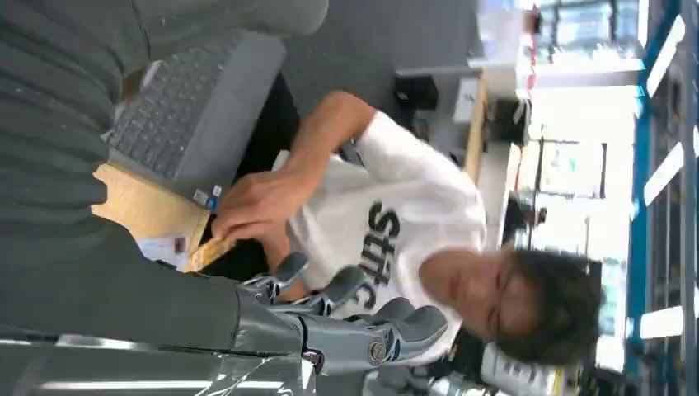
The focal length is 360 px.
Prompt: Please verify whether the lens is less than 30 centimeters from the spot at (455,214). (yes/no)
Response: No

